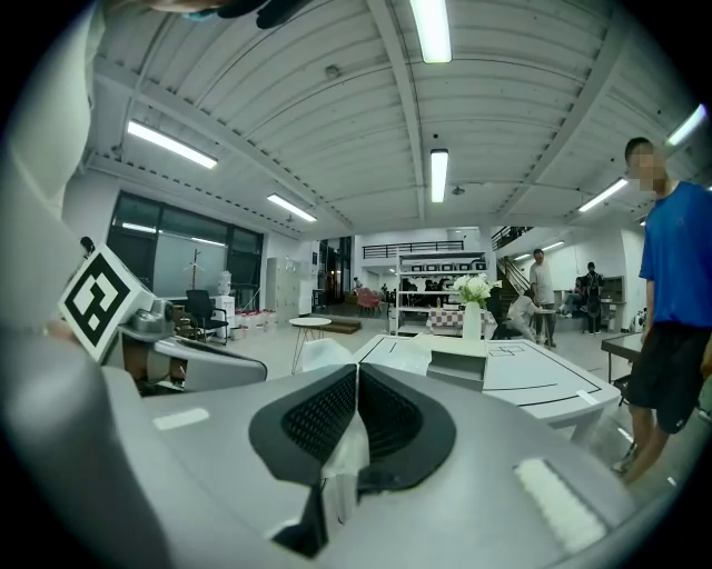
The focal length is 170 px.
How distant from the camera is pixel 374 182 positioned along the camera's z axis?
2.566 meters

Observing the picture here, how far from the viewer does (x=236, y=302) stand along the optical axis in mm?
3590

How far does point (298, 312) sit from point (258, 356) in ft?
7.668

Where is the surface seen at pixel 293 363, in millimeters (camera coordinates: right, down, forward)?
(-883, 1134, 2067)

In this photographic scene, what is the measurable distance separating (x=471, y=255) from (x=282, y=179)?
3.683 meters

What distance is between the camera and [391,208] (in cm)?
343.8

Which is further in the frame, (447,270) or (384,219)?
(384,219)

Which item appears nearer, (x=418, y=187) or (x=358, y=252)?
(x=418, y=187)

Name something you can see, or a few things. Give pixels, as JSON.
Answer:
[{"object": "blue shirt", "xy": [668, 250]}]

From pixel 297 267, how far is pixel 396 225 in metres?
2.896

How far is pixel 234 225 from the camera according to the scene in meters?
3.478

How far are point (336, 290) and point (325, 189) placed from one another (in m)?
3.026

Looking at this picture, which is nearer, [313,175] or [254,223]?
[313,175]

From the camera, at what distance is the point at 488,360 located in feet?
1.519

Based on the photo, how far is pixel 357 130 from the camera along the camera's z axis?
1523 mm

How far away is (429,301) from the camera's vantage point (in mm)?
4021

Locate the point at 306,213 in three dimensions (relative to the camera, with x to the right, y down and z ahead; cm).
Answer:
(-98.3, -128.4, 300.2)

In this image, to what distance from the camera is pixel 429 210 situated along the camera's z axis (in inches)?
134.12
